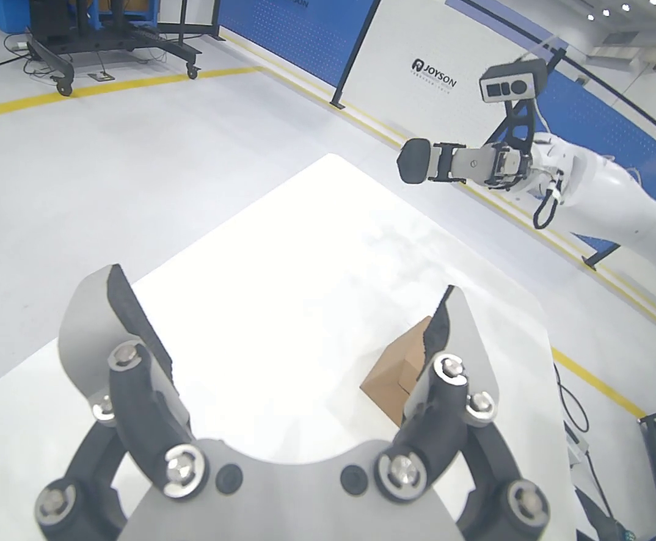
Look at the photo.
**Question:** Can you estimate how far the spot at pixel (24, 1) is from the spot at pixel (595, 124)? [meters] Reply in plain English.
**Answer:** I'd say 3.97 m.

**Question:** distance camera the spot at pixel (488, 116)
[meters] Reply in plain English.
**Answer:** The spot at pixel (488, 116) sits about 2.50 m away.

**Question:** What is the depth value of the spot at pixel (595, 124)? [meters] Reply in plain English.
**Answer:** Close to 2.19 m.

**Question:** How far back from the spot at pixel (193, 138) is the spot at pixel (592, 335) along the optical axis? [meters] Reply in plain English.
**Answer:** Estimated 0.43 m.

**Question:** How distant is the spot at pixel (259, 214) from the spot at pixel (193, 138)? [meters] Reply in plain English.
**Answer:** About 1.48 m, straight-line.

